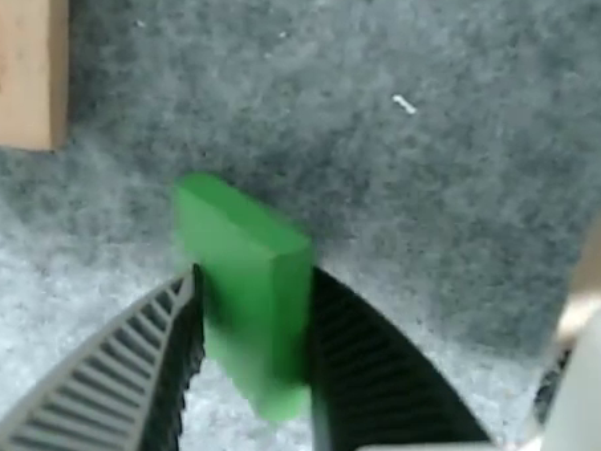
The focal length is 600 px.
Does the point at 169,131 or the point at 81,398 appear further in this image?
the point at 169,131

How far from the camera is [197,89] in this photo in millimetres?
106

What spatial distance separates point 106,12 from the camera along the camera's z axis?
100 mm

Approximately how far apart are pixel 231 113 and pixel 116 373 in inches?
1.91

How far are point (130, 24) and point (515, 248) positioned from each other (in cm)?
8.2

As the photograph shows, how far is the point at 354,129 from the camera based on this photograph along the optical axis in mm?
108

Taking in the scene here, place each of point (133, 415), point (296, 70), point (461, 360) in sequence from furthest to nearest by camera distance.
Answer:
point (461, 360), point (296, 70), point (133, 415)

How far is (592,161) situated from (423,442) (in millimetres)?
62

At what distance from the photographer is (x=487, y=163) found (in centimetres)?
11.2

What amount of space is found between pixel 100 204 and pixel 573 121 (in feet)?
0.29

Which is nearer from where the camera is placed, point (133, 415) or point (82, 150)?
point (133, 415)

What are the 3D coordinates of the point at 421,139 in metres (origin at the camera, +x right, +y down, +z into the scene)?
(0.022, -0.015, 0.110)

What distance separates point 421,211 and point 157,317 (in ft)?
0.17

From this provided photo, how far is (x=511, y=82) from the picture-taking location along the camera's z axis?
108 mm

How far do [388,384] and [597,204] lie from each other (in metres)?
0.06

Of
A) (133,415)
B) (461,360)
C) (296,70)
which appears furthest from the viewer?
(461,360)

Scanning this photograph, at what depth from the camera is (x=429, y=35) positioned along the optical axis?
0.342 ft

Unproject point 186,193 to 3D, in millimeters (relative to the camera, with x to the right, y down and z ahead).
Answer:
(-21, -6, 110)

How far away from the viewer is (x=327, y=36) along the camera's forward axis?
0.339ft

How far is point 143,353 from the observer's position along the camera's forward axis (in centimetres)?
9.6

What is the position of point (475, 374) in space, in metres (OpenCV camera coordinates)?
(0.036, 0.031, 0.131)

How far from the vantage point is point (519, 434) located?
5.44 inches
